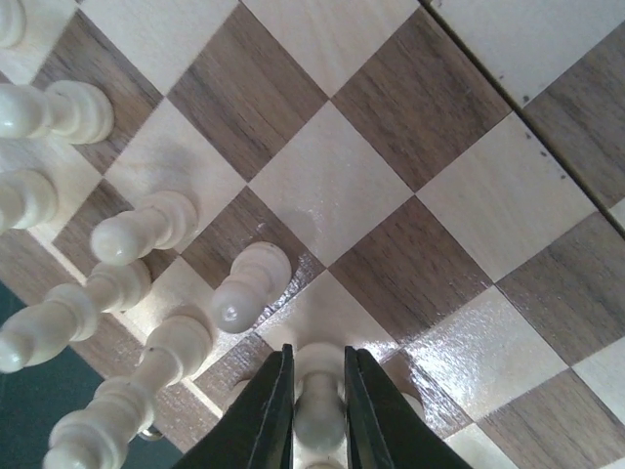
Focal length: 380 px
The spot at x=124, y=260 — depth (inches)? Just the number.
3.3

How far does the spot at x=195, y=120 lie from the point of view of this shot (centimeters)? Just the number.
9.8

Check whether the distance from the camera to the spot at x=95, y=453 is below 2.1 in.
Nope

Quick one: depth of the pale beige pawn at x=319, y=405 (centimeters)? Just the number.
8.5

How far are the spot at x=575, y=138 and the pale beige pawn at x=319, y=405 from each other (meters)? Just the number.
0.082

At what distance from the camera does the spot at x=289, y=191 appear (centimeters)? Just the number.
9.9

